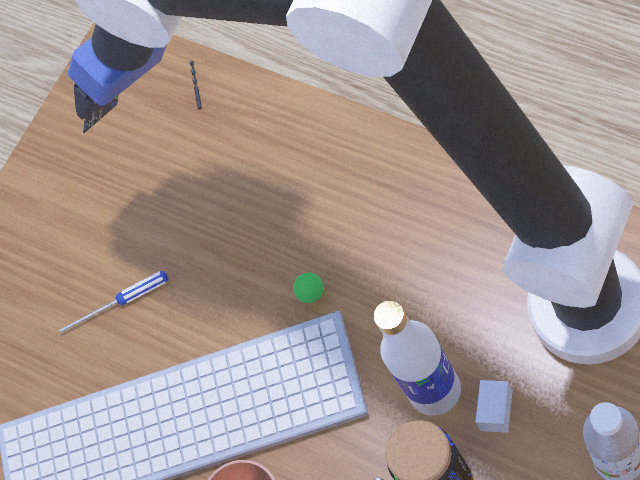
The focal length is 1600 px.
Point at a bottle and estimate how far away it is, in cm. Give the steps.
Pixel: (416, 361)
Endpoints: (391, 372), (437, 341)
Apparent size = √((437 - 391)² + (372 - 341)²) = 55 px
Actual size ≈ 5.8 cm
Distance from the camera = focal length · actual size / apparent size = 1600 · 5.8 / 55 = 168.7 cm
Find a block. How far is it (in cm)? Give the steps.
Pixel: (494, 406)
Endpoints: (491, 431), (496, 381)
Apparent size = √((496 - 491)² + (431 - 381)²) = 50 px
Actual size ≈ 5.4 cm
Distance from the camera = focal length · actual size / apparent size = 1600 · 5.4 / 50 = 172.8 cm
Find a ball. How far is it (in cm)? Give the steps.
Pixel: (308, 287)
Endpoints: (293, 288), (323, 288)
Apparent size = 323 - 293 = 30 px
Actual size ≈ 3.5 cm
Distance from the camera = focal length · actual size / apparent size = 1600 · 3.5 / 30 = 186.7 cm
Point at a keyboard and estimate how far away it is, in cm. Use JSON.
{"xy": [195, 411], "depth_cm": 183.6}
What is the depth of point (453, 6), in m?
2.707
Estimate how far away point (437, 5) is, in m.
1.293
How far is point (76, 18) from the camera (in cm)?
290.9
